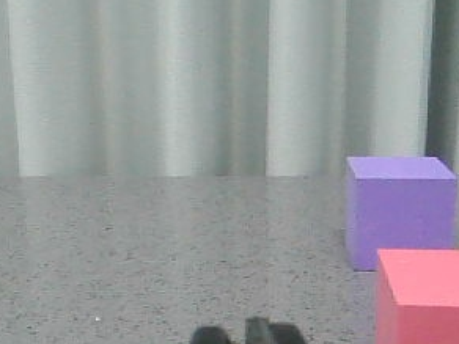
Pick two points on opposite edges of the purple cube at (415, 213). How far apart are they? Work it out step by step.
Actual size: about 6.4 cm
Endpoints: (346, 213), (453, 213)
Apparent size = 453 - 346 = 107 px
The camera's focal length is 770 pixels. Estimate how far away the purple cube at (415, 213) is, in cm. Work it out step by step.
Depth = focal length * actual size / apparent size = 770 * 6.4 / 107 = 46.1 cm
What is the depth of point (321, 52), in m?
0.700
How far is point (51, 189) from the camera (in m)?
0.678
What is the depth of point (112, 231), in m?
0.559
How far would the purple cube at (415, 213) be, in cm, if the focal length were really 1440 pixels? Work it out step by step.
Depth = focal length * actual size / apparent size = 1440 * 6.4 / 107 = 86.1 cm
